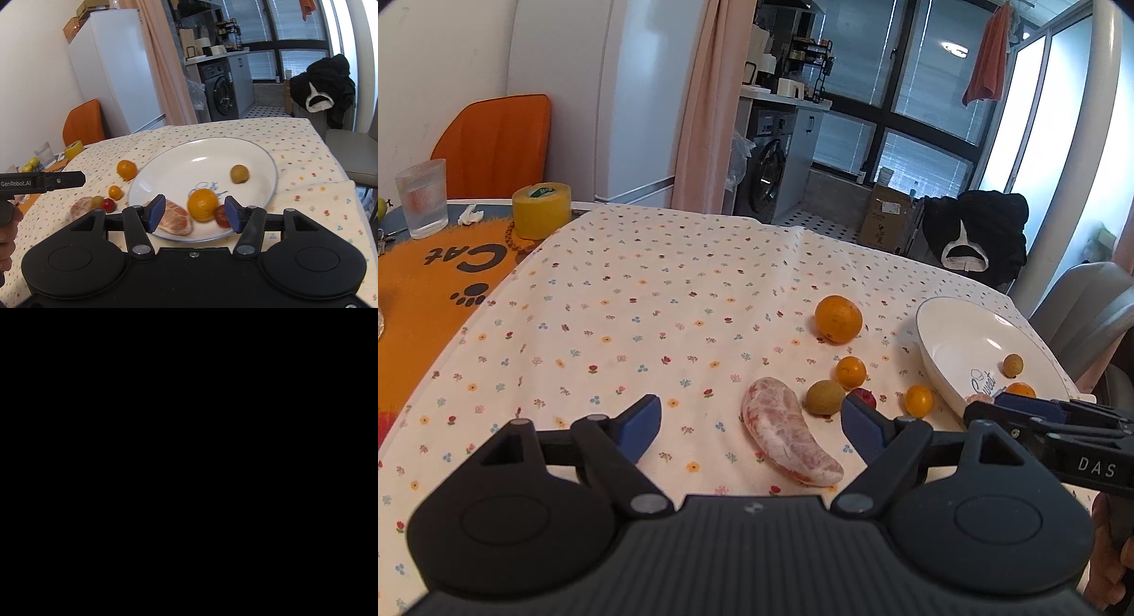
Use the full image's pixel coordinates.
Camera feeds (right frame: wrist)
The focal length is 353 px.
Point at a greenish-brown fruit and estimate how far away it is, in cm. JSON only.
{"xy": [822, 396], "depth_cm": 23.9}
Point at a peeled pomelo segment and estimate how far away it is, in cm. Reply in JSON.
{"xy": [788, 434], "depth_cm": 20.7}
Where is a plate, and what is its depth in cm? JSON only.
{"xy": [958, 326], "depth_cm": 35.0}
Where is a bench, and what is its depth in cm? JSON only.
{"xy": [643, 302], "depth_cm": 30.9}
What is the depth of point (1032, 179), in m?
1.225
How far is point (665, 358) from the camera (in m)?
0.262
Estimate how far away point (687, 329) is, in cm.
29.3
